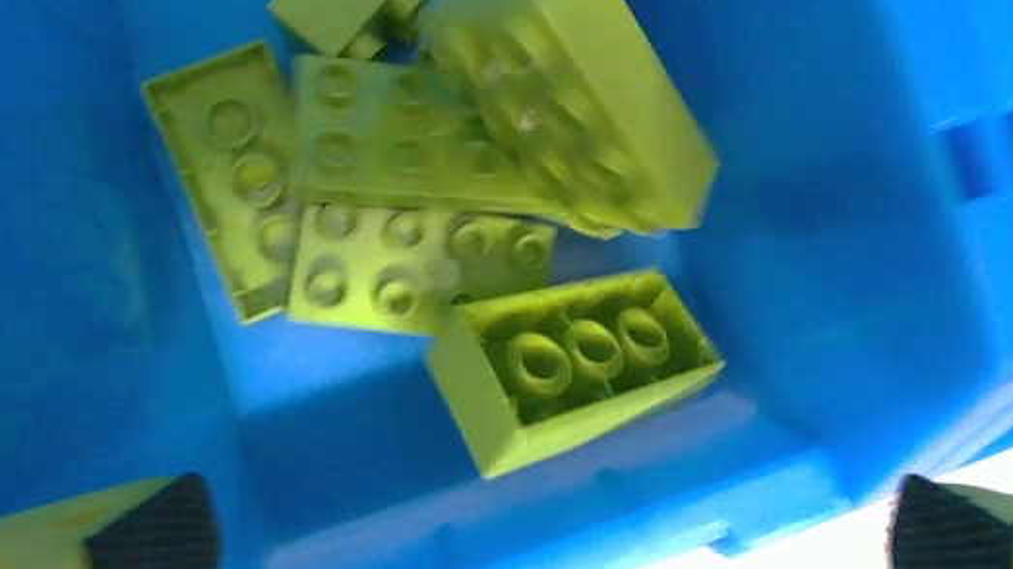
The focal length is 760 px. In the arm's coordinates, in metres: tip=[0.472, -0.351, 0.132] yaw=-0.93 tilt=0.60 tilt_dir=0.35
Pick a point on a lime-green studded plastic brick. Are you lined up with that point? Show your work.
Lime-green studded plastic brick: pixel (545, 370)
Where the gripper would land, going straight down: (502, 450)
Error right in the picture ~ 0.010 m
Error up in the picture ~ 0.015 m
Picture right, in the arm's axes = (cos(yaw), sin(yaw)) = (cos(-0.93), sin(-0.93)) = (0.598, -0.802)
Picture up, in the arm's axes = (-sin(yaw), cos(yaw)) = (0.802, 0.598)
Move = error right * picture right + error up * picture up = 0.010 * (0.598, -0.802) + 0.015 * (0.802, 0.598) = (0.018, 0.001) m
Goal = tip + move = (0.472, -0.351) + (0.018, 0.001) = (0.490, -0.350) m
Length of the move = sqrt(0.018**2 + 0.001**2) = 0.018 m
Lined up (within 0.02 m)? 0.018 < 0.02, so yes
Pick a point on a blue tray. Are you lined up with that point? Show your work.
Blue tray: pixel (901, 273)
Where the gripper would land, going straight down: (502, 450)
Error right in the picture ~ 0.063 m
Error up in the picture ~ 0.032 m
Picture right, in the arm's axes = (cos(yaw), sin(yaw)) = (cos(-0.93), sin(-0.93)) = (0.598, -0.802)
Picture up, in the arm's axes = (-sin(yaw), cos(yaw)) = (0.802, 0.598)
Move = error right * picture right + error up * picture up = 0.063 * (0.598, -0.802) + 0.032 * (0.802, 0.598) = (0.063, -0.031) m
Goal = tip + move = (0.472, -0.351) + (0.063, -0.031) = (0.535, -0.382) m
Length of the move = sqrt(0.063**2 + (-0.031)**2) = 0.070 m
Lined up (within 0.02 m)? 0.070 >= 0.02, so no
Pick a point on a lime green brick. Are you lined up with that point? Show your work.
Lime green brick: pixel (376, 268)
Where the gripper would land, going straight down: (502, 450)
Error right in the picture ~ -0.025 m
Error up in the picture ~ 0.037 m
Picture right, in the arm's axes = (cos(yaw), sin(yaw)) = (cos(-0.93), sin(-0.93)) = (0.598, -0.802)
Picture up, in the arm's axes = (-sin(yaw), cos(yaw)) = (0.802, 0.598)
Move = error right * picture right + error up * picture up = -0.025 * (0.598, -0.802) + 0.037 * (0.802, 0.598) = (0.015, 0.042) m
Goal = tip + move = (0.472, -0.351) + (0.015, 0.042) = (0.487, -0.309) m
Length of the move = sqrt(0.015**2 + 0.042**2) = 0.045 m
Lined up (within 0.02 m)? 0.045 >= 0.02, so no
